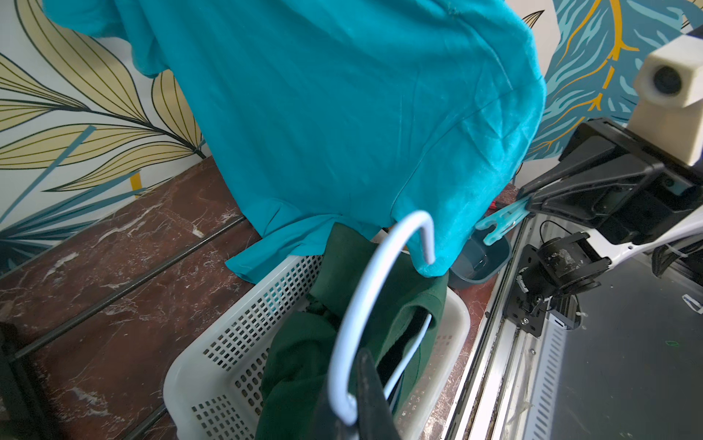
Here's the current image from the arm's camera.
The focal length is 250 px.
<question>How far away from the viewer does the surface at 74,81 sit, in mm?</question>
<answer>383</answer>
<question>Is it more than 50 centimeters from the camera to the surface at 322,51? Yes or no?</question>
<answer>no</answer>
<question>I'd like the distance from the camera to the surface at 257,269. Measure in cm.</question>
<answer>44</answer>
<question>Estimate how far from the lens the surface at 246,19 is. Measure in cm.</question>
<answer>22</answer>
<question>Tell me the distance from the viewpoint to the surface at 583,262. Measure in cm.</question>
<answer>41</answer>
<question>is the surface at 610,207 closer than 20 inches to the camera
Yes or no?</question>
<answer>yes</answer>
